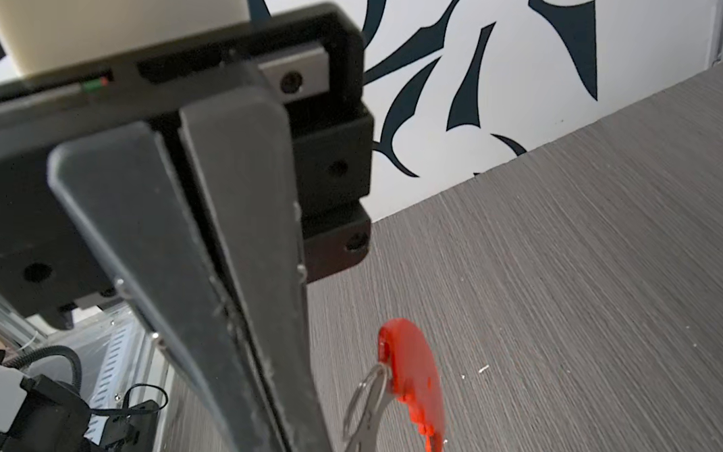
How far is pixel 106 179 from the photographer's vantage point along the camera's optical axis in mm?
76

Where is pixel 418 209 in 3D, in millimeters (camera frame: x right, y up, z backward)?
(66, 15, -563)

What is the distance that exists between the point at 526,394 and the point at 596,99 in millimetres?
415

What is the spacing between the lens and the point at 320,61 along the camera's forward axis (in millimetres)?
108

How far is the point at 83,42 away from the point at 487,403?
0.347 m

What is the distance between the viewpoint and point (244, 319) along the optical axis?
75mm

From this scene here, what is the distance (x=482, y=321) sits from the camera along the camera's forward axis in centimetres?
40.9

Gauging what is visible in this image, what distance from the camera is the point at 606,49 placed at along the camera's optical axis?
59.0cm

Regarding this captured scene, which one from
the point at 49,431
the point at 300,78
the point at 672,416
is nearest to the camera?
the point at 300,78

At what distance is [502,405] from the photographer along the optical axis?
0.346 metres

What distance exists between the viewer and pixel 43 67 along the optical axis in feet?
0.273

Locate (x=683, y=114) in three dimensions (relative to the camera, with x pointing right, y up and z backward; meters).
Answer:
(0.324, 0.100, -0.506)

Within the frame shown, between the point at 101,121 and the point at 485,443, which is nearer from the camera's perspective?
the point at 101,121

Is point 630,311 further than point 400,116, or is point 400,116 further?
point 400,116

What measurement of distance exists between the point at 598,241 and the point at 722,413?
0.555 feet

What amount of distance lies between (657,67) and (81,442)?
2.454 feet

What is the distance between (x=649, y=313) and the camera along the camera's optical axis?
1.184 feet

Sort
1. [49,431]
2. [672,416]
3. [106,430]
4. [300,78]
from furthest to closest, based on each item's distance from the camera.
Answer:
[106,430] > [49,431] > [672,416] > [300,78]

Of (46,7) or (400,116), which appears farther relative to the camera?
(400,116)

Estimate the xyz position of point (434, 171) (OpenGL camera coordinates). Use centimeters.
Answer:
(9.5, 6.4, -64.1)

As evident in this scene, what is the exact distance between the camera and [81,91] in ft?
0.275

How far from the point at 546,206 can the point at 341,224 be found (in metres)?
0.403

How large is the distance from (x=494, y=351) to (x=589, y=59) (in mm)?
383
